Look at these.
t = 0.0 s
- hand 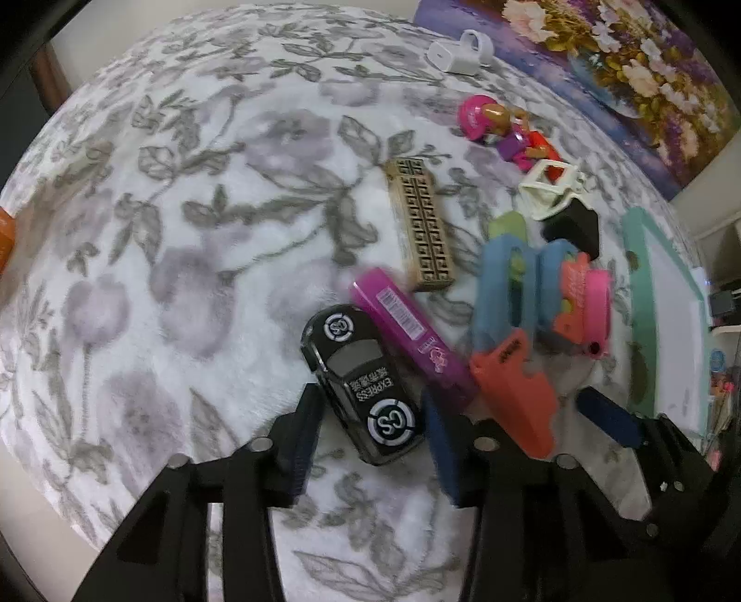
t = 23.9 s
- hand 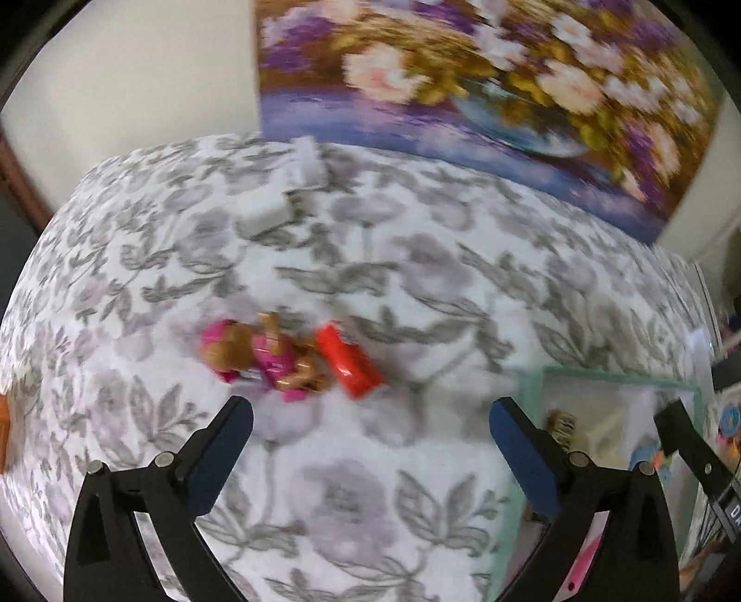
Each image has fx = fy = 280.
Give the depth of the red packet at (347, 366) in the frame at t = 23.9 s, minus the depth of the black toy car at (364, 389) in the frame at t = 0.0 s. 61 mm
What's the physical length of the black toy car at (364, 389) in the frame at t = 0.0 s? 68 mm
